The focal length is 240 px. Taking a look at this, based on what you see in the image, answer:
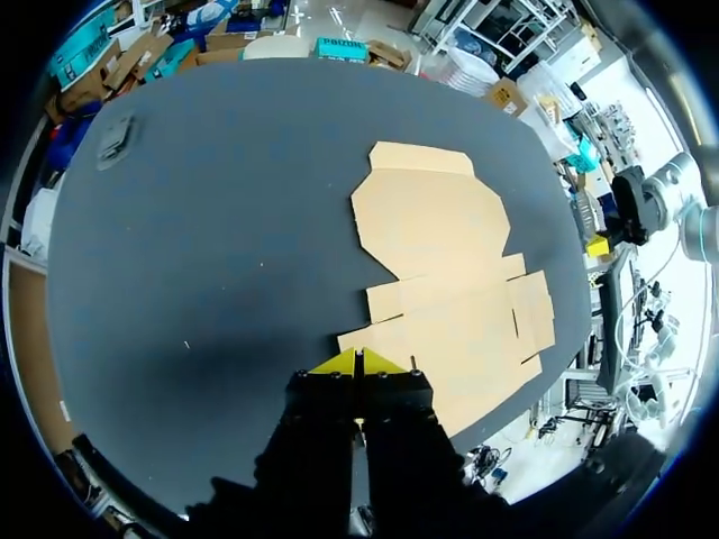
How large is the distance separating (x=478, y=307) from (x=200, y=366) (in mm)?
328

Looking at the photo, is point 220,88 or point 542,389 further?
point 542,389

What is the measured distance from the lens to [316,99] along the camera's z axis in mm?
277

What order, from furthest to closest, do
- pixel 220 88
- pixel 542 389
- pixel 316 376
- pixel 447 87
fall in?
pixel 447 87 → pixel 542 389 → pixel 220 88 → pixel 316 376

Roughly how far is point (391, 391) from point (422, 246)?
0.218 metres

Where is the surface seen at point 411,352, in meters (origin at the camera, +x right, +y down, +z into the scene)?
(0.054, 0.096, 0.240)

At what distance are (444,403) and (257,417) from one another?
0.210 metres

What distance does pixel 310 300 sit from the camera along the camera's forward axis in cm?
22.1

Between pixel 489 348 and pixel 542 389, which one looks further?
pixel 542 389

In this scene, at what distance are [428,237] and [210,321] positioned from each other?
0.838 feet

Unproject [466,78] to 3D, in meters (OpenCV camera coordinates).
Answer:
(0.787, -1.390, 1.233)

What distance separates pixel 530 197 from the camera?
1.286 ft

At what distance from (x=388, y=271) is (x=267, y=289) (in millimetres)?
125

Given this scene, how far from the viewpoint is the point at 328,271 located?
0.233 m

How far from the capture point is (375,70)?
33.6cm

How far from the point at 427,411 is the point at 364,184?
0.243 metres

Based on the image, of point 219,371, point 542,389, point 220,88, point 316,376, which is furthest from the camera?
point 542,389

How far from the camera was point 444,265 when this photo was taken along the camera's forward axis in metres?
0.276

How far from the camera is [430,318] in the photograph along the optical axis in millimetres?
256

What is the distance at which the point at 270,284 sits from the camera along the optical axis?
212mm

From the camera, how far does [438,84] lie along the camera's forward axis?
1.269ft

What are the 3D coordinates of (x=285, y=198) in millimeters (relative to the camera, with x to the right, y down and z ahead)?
(-80, -69, 235)

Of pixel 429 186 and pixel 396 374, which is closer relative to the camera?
pixel 396 374
